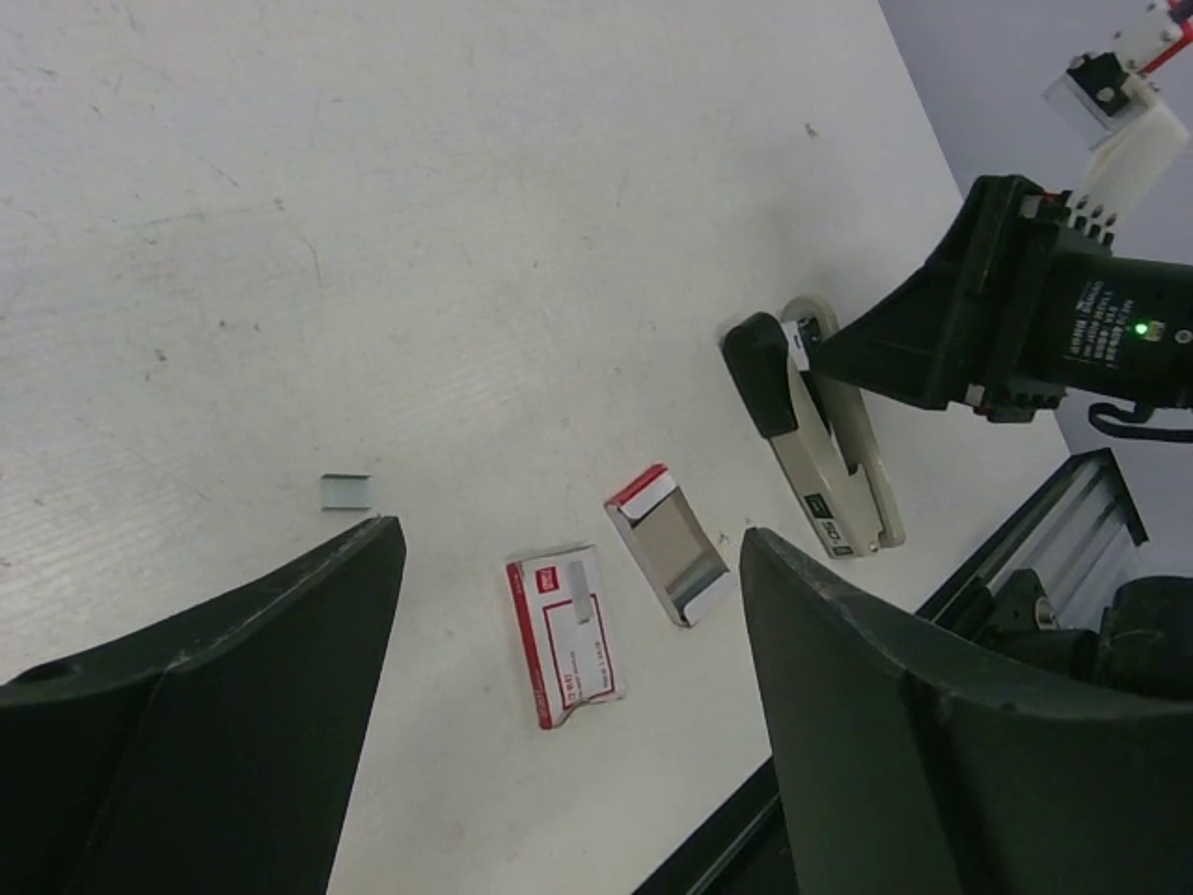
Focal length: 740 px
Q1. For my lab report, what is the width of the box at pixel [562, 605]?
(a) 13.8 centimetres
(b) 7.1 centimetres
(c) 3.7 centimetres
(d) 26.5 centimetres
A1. c

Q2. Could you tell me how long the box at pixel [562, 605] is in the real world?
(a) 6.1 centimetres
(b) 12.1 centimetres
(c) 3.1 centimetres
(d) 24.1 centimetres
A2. a

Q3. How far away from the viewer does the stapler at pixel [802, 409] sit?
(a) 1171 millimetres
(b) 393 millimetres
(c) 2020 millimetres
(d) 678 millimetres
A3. b

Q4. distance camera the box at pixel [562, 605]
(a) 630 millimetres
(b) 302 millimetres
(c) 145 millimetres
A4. b

